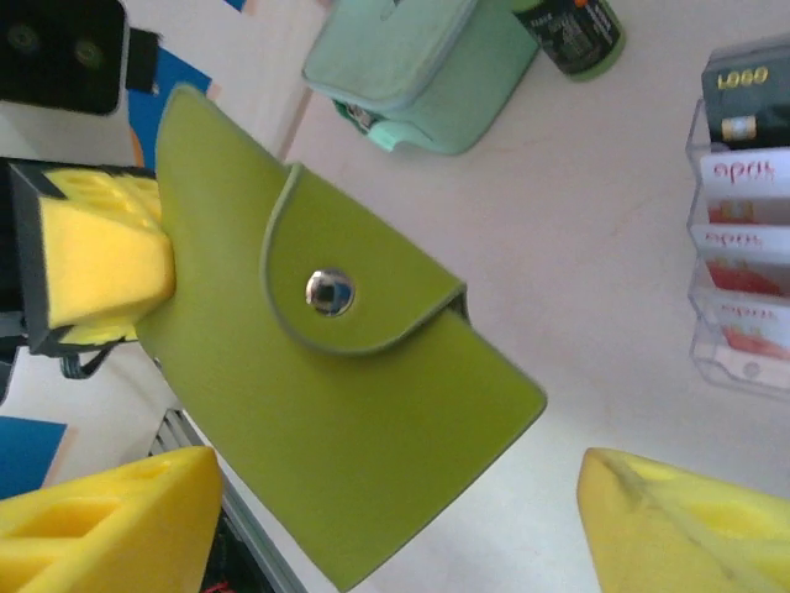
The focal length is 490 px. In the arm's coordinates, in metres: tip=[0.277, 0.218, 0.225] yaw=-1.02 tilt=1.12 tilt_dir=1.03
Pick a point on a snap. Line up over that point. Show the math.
Snap: at (332, 292)
Where the gripper would land: (470, 480)
Offset right in the image ≈ -0.005 m
Offset up in the image ≈ 0.035 m
Image right, in the arm's axes = (cos(yaw), sin(yaw)) = (cos(-1.02), sin(-1.02)) = (0.523, -0.852)
Image up, in the arm's axes = (-sin(yaw), cos(yaw)) = (0.852, 0.523)
Move = offset right · image right + offset up · image up = -0.005 · (0.523, -0.852) + 0.035 · (0.852, 0.523) = (0.027, 0.023) m
Target = tip + move = (0.277, 0.218) + (0.027, 0.023) = (0.304, 0.241) m
Length of the move = √(0.027² + 0.023²) = 0.035 m
Already lined up (within 0.02 m)? 0.035 ≥ 0.02, so no
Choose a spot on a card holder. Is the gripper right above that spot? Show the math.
Card holder: at (335, 371)
Where the gripper would land: (470, 480)
Offset right in the image ≈ -0.016 m
Offset up in the image ≈ 0.022 m
Image right, in the arm's axes = (cos(yaw), sin(yaw)) = (cos(-1.02), sin(-1.02)) = (0.523, -0.852)
Image up, in the arm's axes = (-sin(yaw), cos(yaw)) = (0.852, 0.523)
Move = offset right · image right + offset up · image up = -0.016 · (0.523, -0.852) + 0.022 · (0.852, 0.523) = (0.010, 0.025) m
Target = tip + move = (0.277, 0.218) + (0.010, 0.025) = (0.287, 0.243) m
Length of the move = √(0.010² + 0.025²) = 0.027 m
Lined up (within 0.02 m)? 0.027 ≥ 0.02, so no
